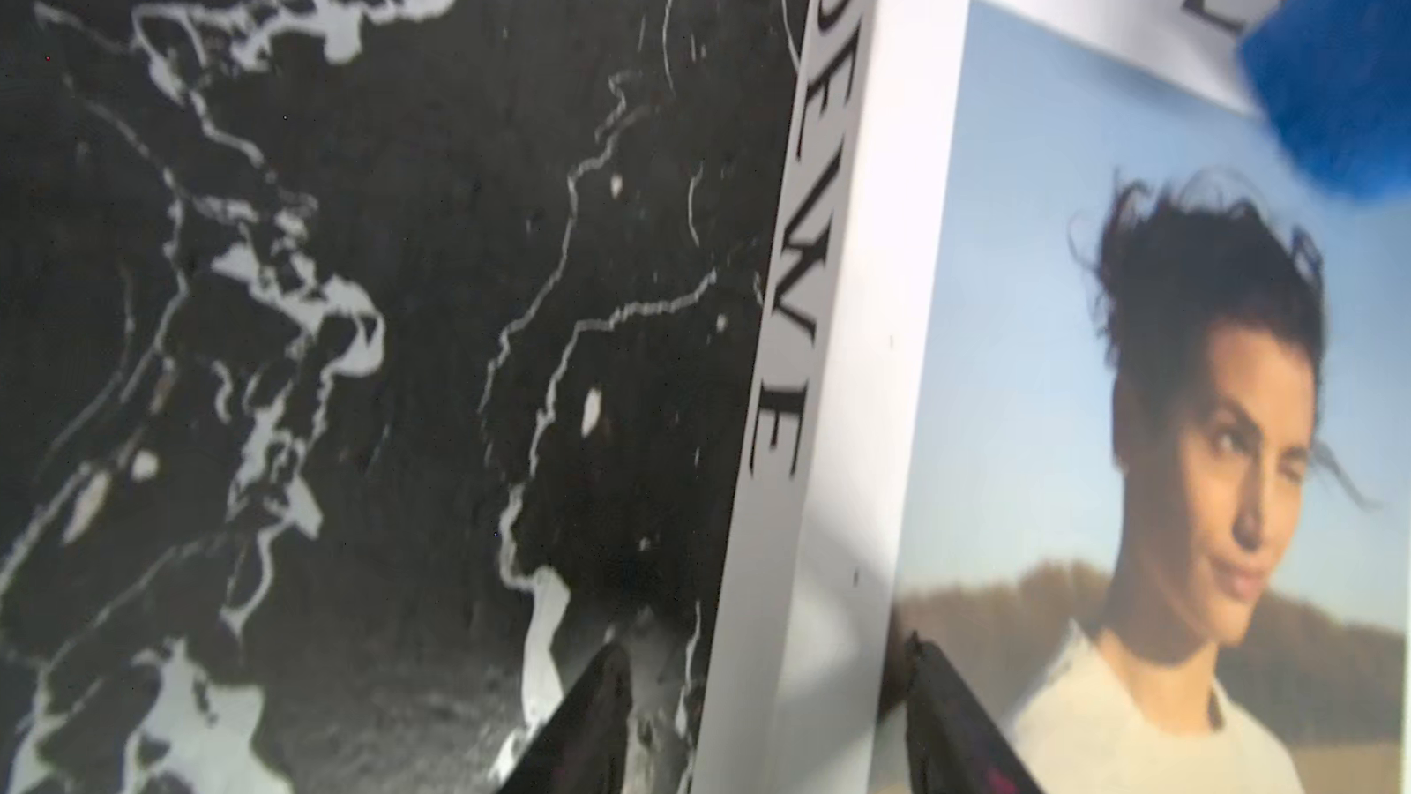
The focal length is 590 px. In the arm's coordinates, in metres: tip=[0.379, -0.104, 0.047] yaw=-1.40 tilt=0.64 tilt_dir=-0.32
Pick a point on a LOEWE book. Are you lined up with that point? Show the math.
LOEWE book: pixel (1026, 338)
Going straight down, the gripper lands at: (775, 677)
Gap right in the picture ~ 0.042 m
Gap up in the picture ~ 0.052 m
Picture right, in the arm's axes = (cos(yaw), sin(yaw)) = (cos(-1.40), sin(-1.40)) = (0.170, -0.985)
Picture up, in the arm's axes = (-sin(yaw), cos(yaw)) = (0.985, 0.170)
Move = gap right * picture right + gap up * picture up = 0.042 * (0.170, -0.985) + 0.052 * (0.985, 0.170) = (0.058, -0.033) m
New position = tip + move = (0.379, -0.104) + (0.058, -0.033) = (0.437, -0.137) m
Distance to move = sqrt(0.058**2 + (-0.033)**2) = 0.067 m
Lined up (within 0.02 m)? 0.067 >= 0.02, so no
